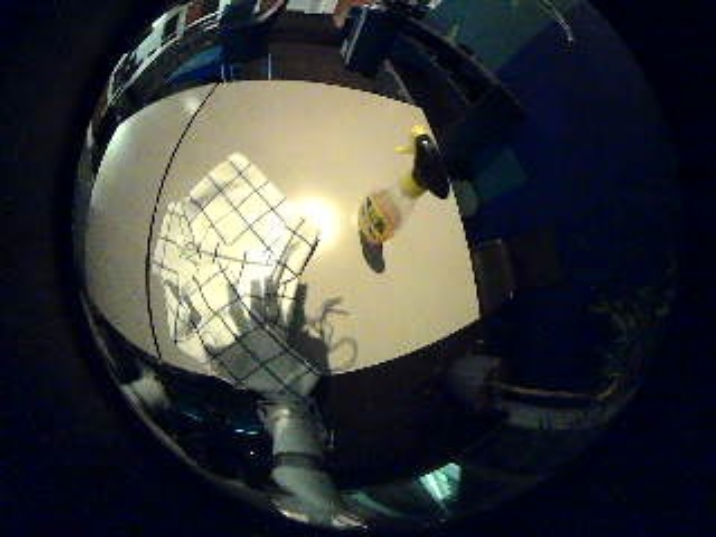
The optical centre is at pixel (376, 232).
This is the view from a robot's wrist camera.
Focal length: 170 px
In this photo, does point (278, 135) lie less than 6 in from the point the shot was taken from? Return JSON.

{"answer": false}

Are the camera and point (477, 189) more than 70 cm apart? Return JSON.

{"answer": true}

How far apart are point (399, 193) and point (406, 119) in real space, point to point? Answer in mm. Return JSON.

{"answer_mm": 511}

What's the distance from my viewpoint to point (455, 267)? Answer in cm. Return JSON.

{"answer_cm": 43.3}

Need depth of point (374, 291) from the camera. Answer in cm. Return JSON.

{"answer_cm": 32.9}

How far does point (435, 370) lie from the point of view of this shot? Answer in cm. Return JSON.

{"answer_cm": 117.7}

